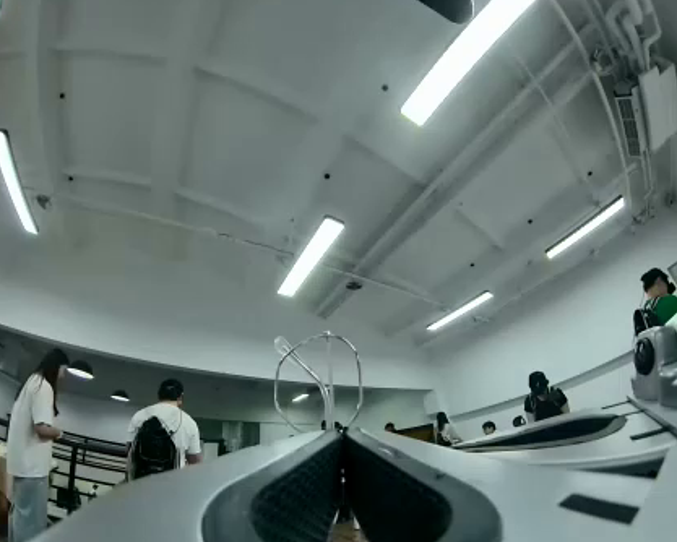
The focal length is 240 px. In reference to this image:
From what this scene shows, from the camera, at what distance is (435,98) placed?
1.485m

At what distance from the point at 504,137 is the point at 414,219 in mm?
1409

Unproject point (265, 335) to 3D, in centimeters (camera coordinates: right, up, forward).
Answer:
(-112.5, -96.4, 356.2)

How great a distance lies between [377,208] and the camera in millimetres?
3029

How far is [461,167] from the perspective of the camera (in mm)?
2579

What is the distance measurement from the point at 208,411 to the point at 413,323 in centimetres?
532.1

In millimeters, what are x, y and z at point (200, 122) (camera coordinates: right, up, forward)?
(-1386, 1569, 2197)

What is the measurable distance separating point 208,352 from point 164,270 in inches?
58.82

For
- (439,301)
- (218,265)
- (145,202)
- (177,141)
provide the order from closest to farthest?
1. (177,141)
2. (145,202)
3. (218,265)
4. (439,301)

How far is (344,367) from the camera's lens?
3915mm

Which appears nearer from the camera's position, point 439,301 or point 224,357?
point 224,357

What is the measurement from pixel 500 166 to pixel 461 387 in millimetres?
3947

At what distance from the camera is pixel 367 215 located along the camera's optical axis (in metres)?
3.084

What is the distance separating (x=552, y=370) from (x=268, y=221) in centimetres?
511.7

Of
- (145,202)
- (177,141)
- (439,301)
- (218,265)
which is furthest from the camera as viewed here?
(439,301)

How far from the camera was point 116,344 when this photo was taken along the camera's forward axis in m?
2.390

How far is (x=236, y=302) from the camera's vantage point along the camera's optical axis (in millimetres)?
3634

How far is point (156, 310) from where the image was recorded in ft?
9.656

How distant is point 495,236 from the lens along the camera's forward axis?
3.326 metres

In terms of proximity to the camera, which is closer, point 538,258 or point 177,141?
point 177,141

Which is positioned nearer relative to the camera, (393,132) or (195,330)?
(393,132)

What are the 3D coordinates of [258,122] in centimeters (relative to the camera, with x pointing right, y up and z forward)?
(-78.1, 151.1, 227.8)

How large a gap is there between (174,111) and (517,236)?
15.265 ft
